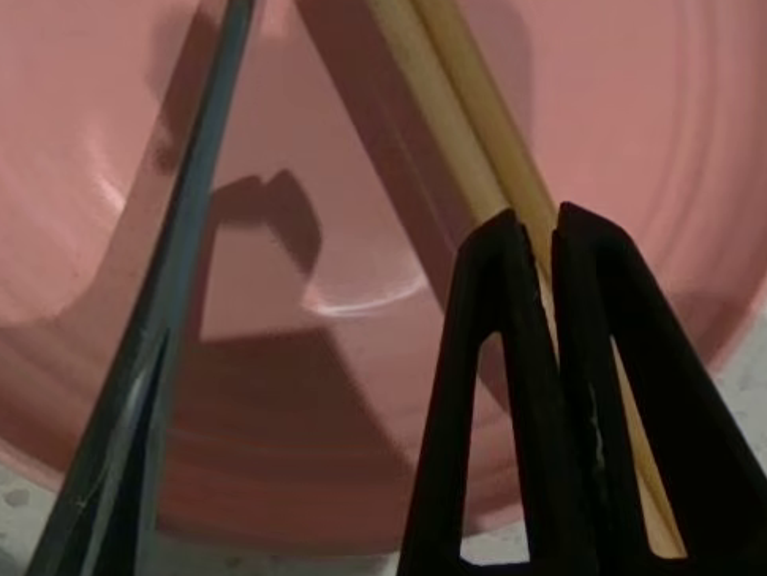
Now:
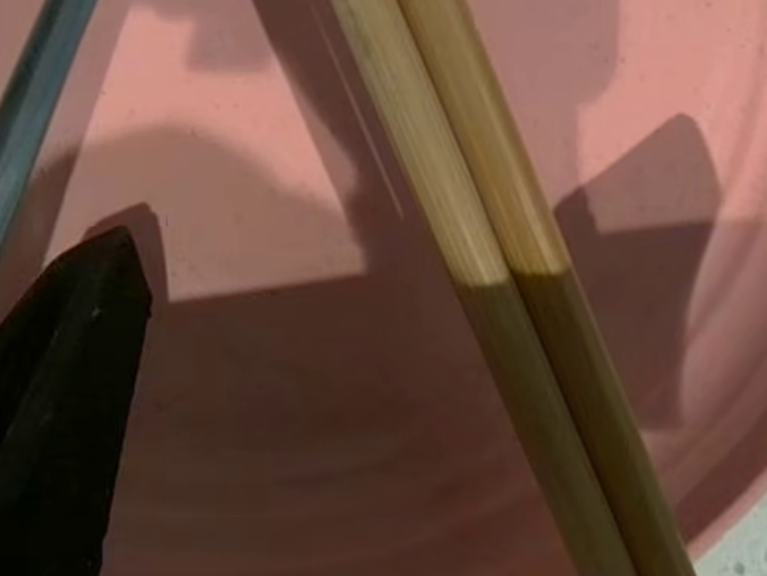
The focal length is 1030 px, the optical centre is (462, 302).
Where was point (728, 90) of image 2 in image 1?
[655, 106]
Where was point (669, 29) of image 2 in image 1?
[608, 64]
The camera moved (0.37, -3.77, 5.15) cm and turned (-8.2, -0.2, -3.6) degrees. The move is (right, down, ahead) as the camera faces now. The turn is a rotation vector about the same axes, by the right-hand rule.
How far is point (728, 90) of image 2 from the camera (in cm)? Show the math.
Same point in image 1: (655, 106)
Lens distortion: small
With the camera's turn undone = (655, 106) rotated by (8.2, 0.2, 3.6) degrees = (683, -39)
Parallax in y = -39 − 90 = -129 px
Pixels from centre = -39 − 302 = -341 px
Depth = (focal length × move down − pixels from centre × move ahead) ÷ parallax = (1030 × (-3.77) − (-341) × 5.15) ÷ (-129) = (-3883.1 − (-1756.15)) ÷ (-129) = -2126.95 ÷ (-129) = 16.5 cm
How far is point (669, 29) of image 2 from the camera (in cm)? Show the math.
Same point in image 1: (608, 64)
Lens distortion: small
With the camera's turn undone = (608, 64) rotated by (8.2, 0.2, 3.6) degrees = (638, -87)
Parallax in y = -87 − 29 = -116 px
Pixels from centre = -87 − 302 = -389 px
Depth = (focal length × move down − pixels from centre × move ahead) ÷ parallax = (1030 × (-3.77) − (-389) × 5.15) ÷ (-116) = (-3883.1 − (-2003.35)) ÷ (-116) = -1879.75 ÷ (-116) = 16.2 cm
